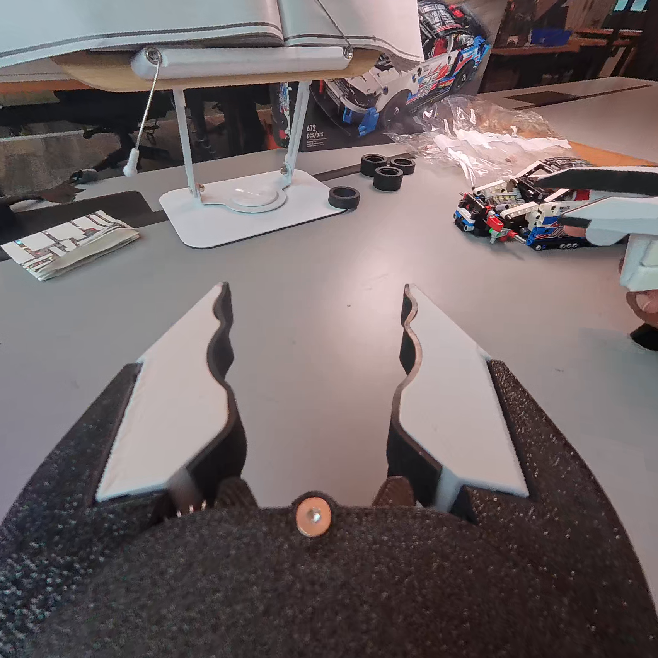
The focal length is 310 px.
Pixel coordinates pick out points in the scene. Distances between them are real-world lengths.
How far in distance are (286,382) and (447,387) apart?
0.161m

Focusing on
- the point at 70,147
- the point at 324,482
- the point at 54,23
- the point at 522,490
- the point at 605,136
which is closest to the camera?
the point at 522,490

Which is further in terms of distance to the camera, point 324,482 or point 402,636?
point 324,482

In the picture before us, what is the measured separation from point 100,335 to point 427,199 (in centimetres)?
43.5

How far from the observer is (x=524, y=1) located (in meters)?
2.354

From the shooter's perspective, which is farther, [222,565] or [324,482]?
[324,482]

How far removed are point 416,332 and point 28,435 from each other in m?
0.244

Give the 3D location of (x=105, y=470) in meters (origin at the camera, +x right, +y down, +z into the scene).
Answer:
(-0.045, 0.028, 0.063)

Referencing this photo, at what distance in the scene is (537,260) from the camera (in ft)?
1.157

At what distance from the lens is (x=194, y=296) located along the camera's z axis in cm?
29.0

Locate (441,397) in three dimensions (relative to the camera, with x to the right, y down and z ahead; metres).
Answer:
(0.029, 0.017, 0.080)

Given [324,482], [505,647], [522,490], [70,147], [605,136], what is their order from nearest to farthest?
[505,647]
[522,490]
[324,482]
[605,136]
[70,147]

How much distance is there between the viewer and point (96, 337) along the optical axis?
9.87 inches

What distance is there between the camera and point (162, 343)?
0.315ft

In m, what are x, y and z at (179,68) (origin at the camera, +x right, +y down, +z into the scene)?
(-0.123, -0.217, 0.248)

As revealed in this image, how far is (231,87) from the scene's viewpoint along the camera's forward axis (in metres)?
1.702

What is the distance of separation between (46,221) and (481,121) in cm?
72.4

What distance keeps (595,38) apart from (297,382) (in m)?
4.777

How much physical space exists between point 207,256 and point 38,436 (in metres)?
0.208

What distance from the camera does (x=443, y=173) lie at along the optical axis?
52.8cm

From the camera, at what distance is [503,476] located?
64 millimetres

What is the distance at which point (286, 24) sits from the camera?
0.277 m
